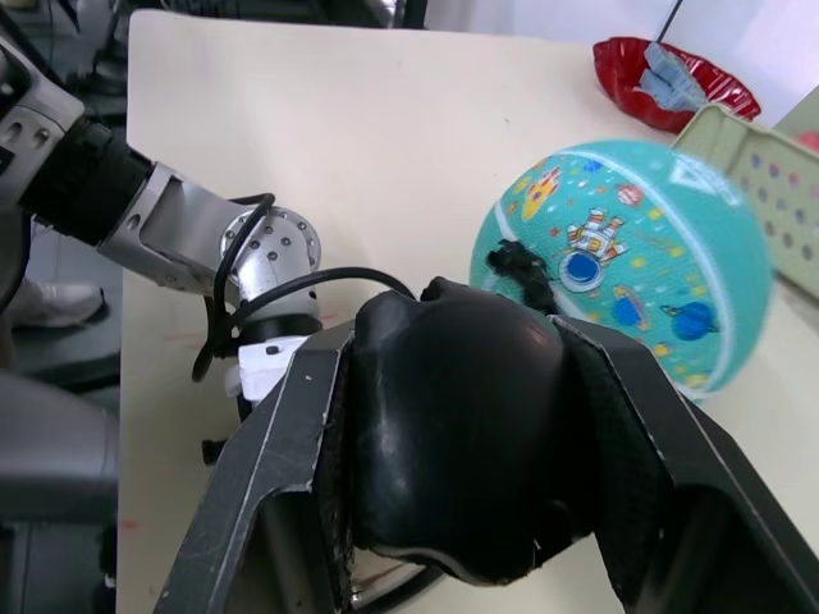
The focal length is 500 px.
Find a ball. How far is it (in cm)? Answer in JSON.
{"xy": [649, 242], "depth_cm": 23.1}
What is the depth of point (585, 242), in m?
0.241
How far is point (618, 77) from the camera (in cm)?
67.1
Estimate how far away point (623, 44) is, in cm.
70.6
